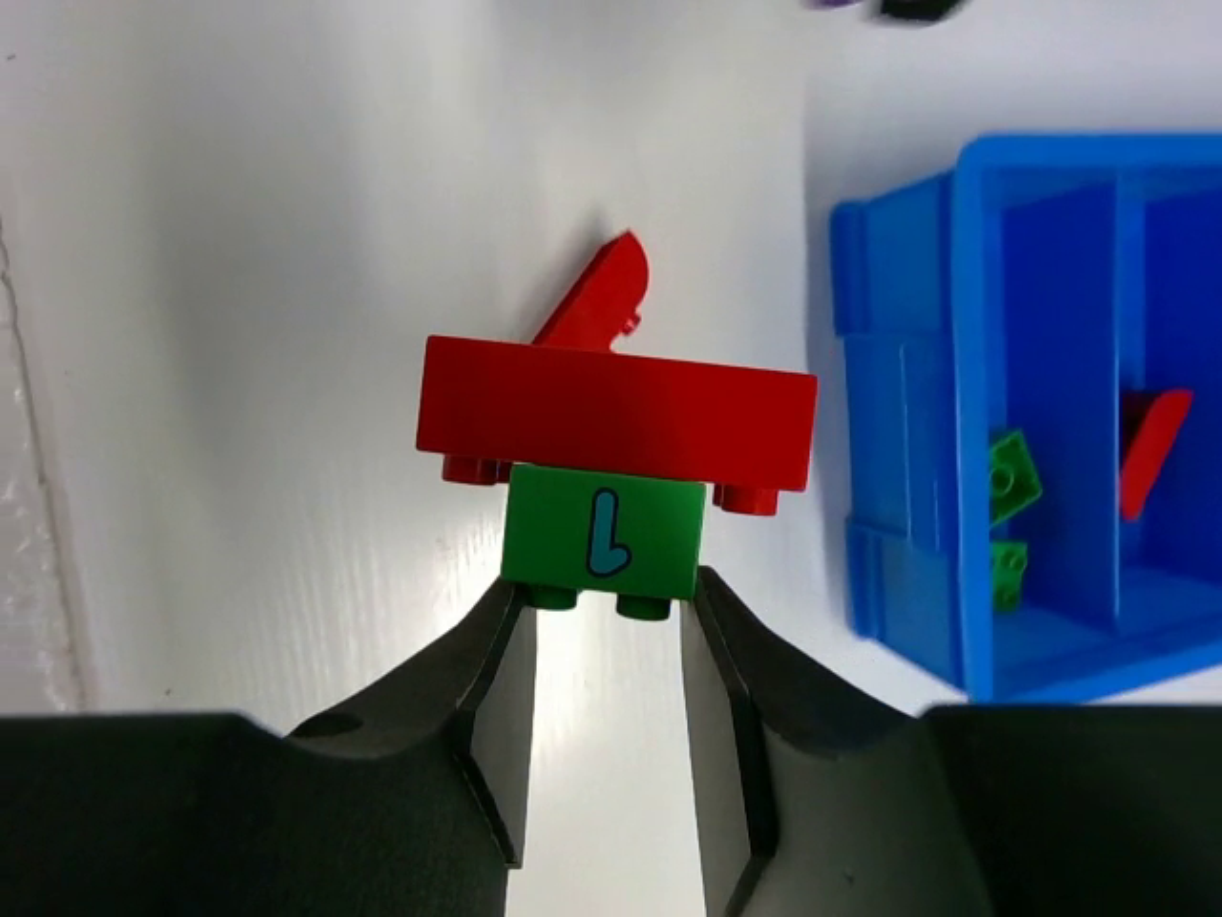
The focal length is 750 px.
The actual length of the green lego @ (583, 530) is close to 1.2 in.
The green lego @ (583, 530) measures 0.7 in across.
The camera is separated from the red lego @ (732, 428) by 4.7 in.
